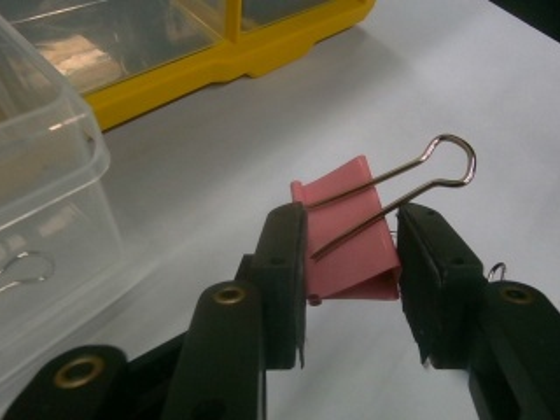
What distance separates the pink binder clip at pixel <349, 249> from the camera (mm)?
About 95mm
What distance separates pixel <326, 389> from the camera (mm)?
About 157mm
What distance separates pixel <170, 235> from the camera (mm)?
About 185mm
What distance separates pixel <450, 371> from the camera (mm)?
About 167mm
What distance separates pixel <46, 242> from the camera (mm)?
About 124mm
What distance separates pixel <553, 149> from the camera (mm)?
About 265mm
